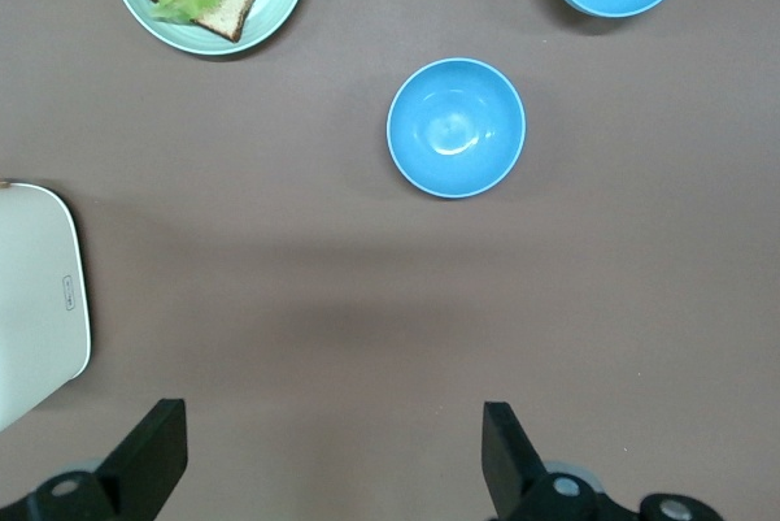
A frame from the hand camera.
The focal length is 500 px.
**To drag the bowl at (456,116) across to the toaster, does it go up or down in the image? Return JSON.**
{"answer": "down"}

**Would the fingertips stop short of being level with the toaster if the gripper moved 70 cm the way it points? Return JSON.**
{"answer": false}

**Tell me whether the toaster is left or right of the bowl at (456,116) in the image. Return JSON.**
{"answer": "left"}

